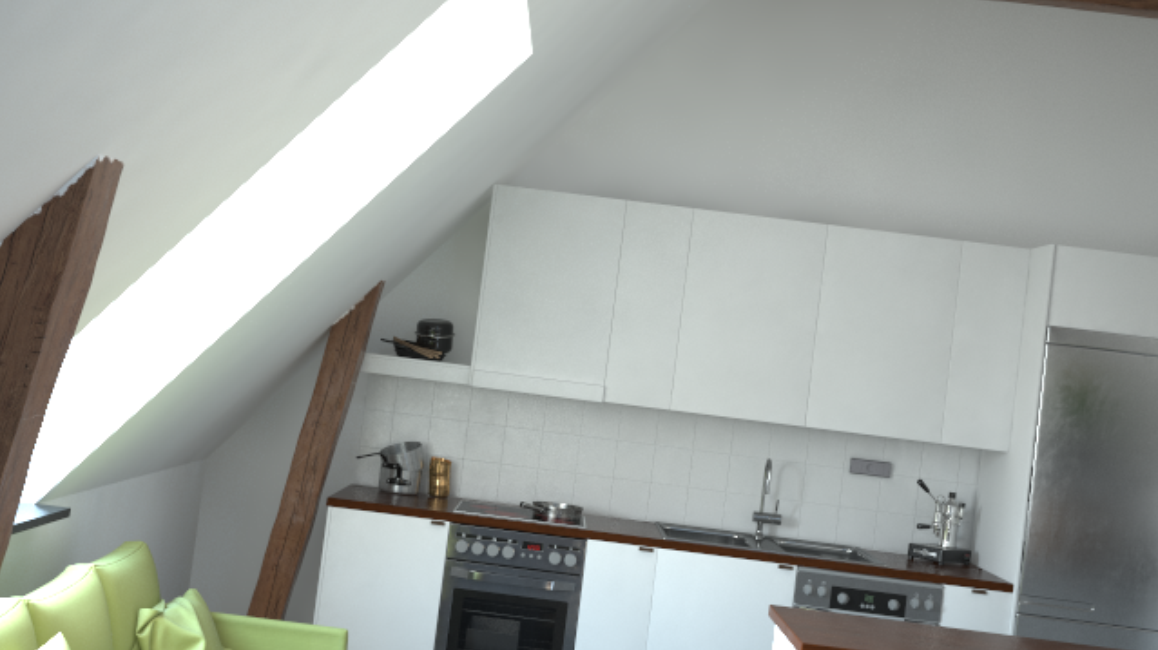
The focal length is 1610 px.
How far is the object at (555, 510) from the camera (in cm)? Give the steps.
Opposite edges: (519, 506), (583, 512)
Real span ≈ 28.8 cm
Span in pixels = sqrt((583 - 519)^2 + (512 - 506)^2) = 64 px
Distance = focal length * real span / span in pixels = 1610 * 28.8 / 64 = 724.5 cm
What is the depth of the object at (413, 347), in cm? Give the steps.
Opposite edges: (380, 340), (441, 358)
Real span ≈ 29.4 cm
Span in pixels = sqrt((441 - 380)^2 + (358 - 340)^2) = 64 px
Distance = focal length * real span / span in pixels = 1610 * 29.4 / 64 = 739.6 cm
